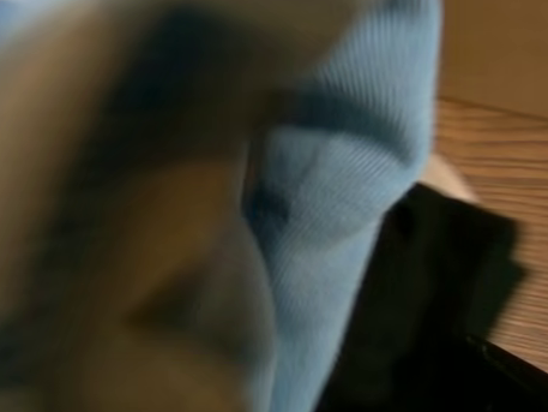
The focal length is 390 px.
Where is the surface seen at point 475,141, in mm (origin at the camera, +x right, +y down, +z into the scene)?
(121, -39, 239)

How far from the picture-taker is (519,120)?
241mm

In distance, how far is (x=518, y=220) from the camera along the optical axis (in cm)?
23.1

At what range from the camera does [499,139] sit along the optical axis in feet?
0.787

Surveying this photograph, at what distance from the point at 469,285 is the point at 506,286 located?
0.014m

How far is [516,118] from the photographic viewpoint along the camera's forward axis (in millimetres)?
241

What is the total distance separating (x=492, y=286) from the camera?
0.423ft

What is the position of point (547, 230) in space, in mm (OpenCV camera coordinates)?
(157, 14, 230)

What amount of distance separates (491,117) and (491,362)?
20.4 centimetres

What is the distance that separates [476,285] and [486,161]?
13.5 cm

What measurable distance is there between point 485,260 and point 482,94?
133 mm

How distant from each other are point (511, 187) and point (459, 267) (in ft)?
0.436

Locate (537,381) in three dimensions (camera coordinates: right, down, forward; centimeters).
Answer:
(4.5, 3.0, 6.9)

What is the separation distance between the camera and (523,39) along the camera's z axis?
17.1cm

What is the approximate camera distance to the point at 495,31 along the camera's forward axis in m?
0.170

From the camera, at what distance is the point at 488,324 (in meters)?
0.129

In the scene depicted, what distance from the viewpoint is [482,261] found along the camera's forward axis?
128 millimetres
